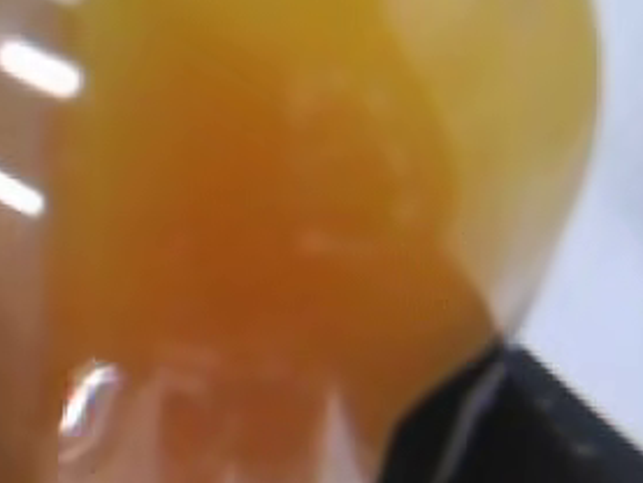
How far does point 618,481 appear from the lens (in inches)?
3.64

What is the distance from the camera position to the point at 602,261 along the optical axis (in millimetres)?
259

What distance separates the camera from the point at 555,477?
93 mm

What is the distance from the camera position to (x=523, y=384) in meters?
0.108

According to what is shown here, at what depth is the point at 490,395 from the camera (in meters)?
0.106

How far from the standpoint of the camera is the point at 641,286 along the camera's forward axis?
9.96 inches
